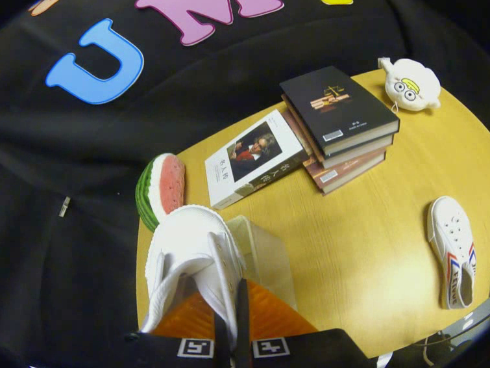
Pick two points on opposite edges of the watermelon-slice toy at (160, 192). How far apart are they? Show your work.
Physical size ~ 13.4 cm
Edge pixels: (136, 192), (185, 192)
Apparent size = 185 - 136 = 49 px
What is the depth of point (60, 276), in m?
0.636
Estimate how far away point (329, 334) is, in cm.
6.3
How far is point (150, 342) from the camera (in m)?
0.061
